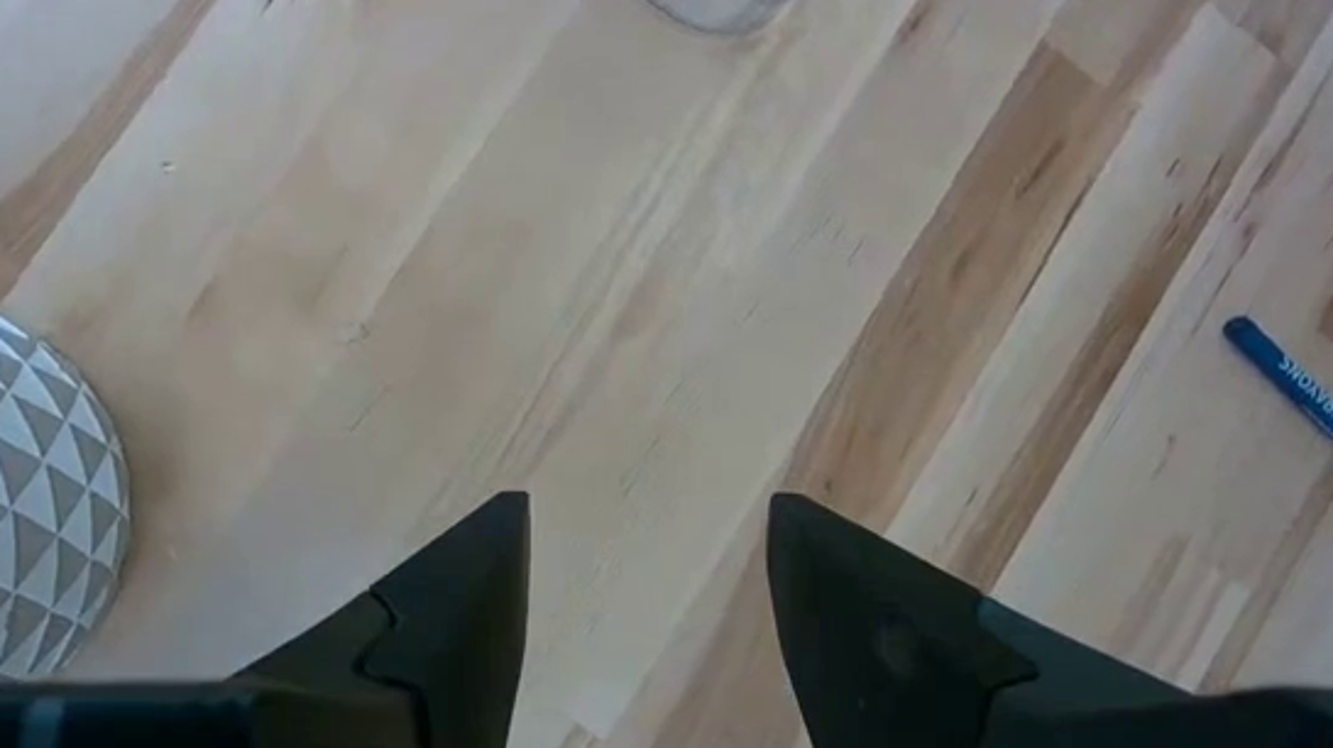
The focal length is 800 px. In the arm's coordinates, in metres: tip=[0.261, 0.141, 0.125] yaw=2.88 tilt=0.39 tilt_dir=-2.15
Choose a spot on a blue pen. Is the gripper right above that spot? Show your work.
Blue pen: at (1282, 372)
Going straight down, the gripper lands at: (567, 466)
Error right in the picture ≈ 0.257 m
Error up in the picture ≈ 0.030 m
Picture right, in the arm's axes = (cos(yaw), sin(yaw)) = (cos(2.88), sin(2.88)) = (-0.966, 0.259)
Picture up, in the arm's axes = (-sin(yaw), cos(yaw)) = (-0.259, -0.966)
Move = error right × picture right + error up × picture up = 0.257 × (-0.966, 0.259) + 0.030 × (-0.259, -0.966) = (-0.256, 0.038) m
Goal = tip + move = (0.261, 0.141) + (-0.256, 0.038) = (0.005, 0.179) m
Distance to move = √((-0.256)² + 0.038²) = 0.259 m
Lined up (within 0.02 m)? 0.259 ≥ 0.02, so no
